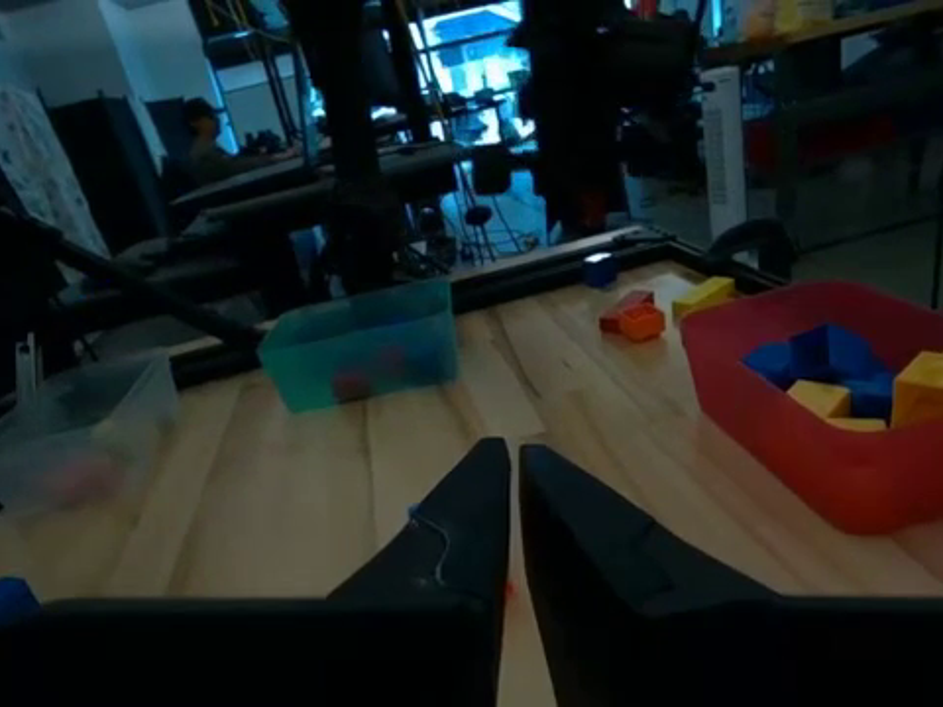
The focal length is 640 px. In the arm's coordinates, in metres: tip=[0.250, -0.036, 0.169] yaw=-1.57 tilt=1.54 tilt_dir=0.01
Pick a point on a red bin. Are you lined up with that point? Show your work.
Red bin: pixel (898, 478)
Spot straight below the gripper: below the picture
Gap right in the picture ≈ 0.166 m
Gap up in the picture ≈ 0.160 m
Picture right, in the arm's axes = (cos(yaw), sin(yaw)) = (cos(-1.57), sin(-1.57)) = (0.001, -1.000)
Picture up, in the arm's axes = (-sin(yaw), cos(yaw)) = (1.000, 0.001)
Move = gap right × picture right + gap up × picture up = 0.166 × (0.001, -1.000) + 0.160 × (1.000, 0.001) = (0.160, -0.166) m
Target = tip + move = (0.250, -0.036) + (0.160, -0.166) = (0.410, -0.202) m
Distance to move = √(0.160² + (-0.166)²) = 0.231 m
Lined up (within 0.02 m)? 0.231 ≥ 0.02, so no
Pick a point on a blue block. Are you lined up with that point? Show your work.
Blue block: pixel (4, 598)
Spot straight below the gripper: below the picture
Gap right in the picture ≈ -0.328 m
Gap up in the picture ≈ 0.203 m
Picture right, in the arm's axes = (cos(yaw), sin(yaw)) = (cos(-1.57), sin(-1.57)) = (0.001, -1.000)
Picture up, in the arm's axes = (-sin(yaw), cos(yaw)) = (1.000, 0.001)
Move = gap right × picture right + gap up × picture up = -0.328 × (0.001, -1.000) + 0.203 × (1.000, 0.001) = (0.203, 0.328) m
Target = tip + move = (0.250, -0.036) + (0.203, 0.328) = (0.453, 0.292) m
Distance to move = √(0.203² + 0.328²) = 0.386 m
Lined up (within 0.02 m)? 0.386 ≥ 0.02, so no
